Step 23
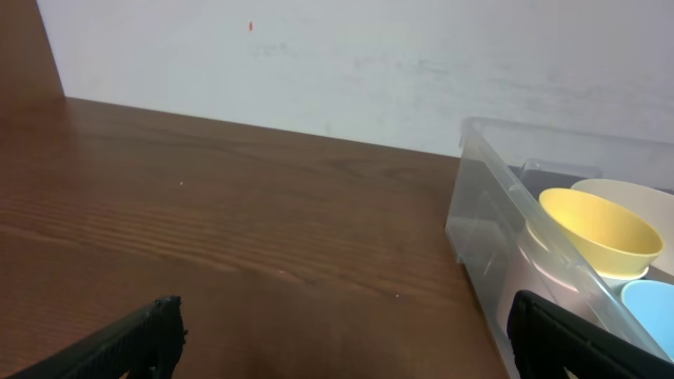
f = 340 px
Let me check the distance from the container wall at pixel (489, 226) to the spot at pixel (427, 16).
364 mm.
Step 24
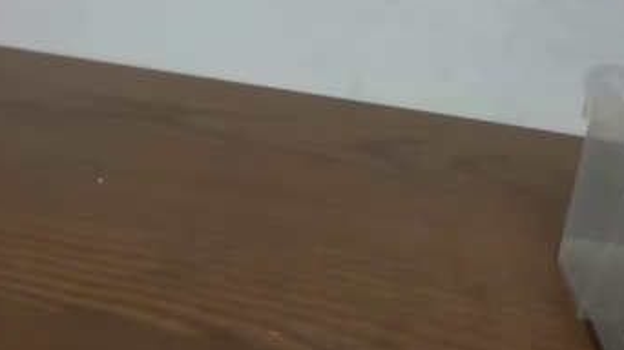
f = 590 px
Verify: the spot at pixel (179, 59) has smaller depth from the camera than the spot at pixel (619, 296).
No.
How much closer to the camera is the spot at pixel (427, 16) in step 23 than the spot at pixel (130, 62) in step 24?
146 mm.
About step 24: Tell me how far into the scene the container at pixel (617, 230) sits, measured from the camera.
300 mm.
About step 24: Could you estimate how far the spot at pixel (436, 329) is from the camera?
342 mm.
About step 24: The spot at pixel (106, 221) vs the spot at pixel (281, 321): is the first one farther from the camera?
Yes.
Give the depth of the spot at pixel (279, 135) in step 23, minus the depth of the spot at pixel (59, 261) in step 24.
231 mm.
